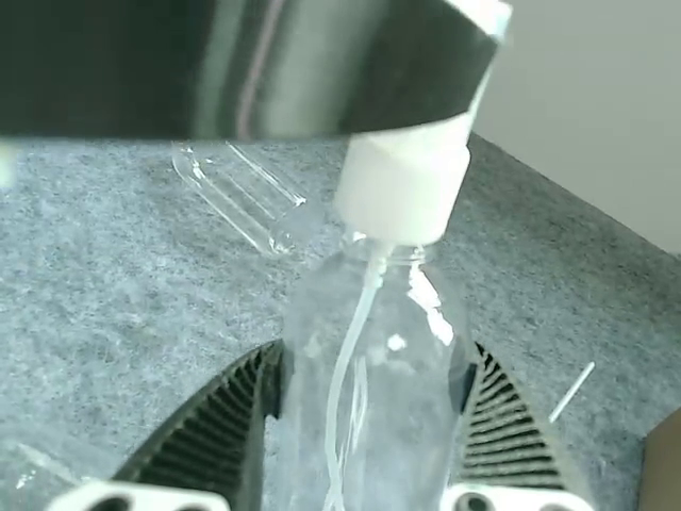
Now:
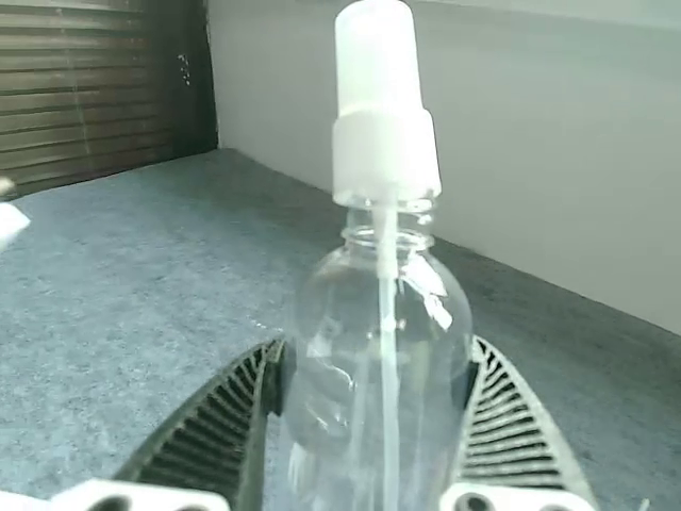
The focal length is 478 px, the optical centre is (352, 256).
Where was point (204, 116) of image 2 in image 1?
out of view
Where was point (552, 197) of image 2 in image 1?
[545, 57]
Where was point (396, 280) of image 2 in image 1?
moved
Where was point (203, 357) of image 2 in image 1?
[108, 150]
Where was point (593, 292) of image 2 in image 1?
[556, 173]
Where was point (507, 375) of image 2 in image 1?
on the gripper
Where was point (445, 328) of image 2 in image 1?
moved
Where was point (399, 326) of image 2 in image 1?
moved
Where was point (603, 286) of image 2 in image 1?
[569, 169]
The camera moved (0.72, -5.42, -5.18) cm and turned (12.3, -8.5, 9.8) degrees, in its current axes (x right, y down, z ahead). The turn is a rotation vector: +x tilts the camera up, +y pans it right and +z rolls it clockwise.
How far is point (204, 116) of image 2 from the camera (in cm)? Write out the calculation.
Same point in image 1: out of view, so can't triangulate
Depth: about 77.8 cm
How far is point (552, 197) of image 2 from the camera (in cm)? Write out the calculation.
Same point in image 1: (545, 57)
Lens distortion: small
With the camera's turn undone = (545, 57) rotated by (-12.3, 8.5, -9.8) degrees = (586, 125)
Shift in y = 125 - 197 = -72 px
Pixels from centre = 125 - 256 = -131 px
Depth = (focal length * move down - pixels from centre * move ahead) / shift = (478 * (-5.42) - (-131) * (-5.18)) / (-72) = (-2590.76 - 678.58) / (-72) = -3269.34 / (-72) = 45.4 cm
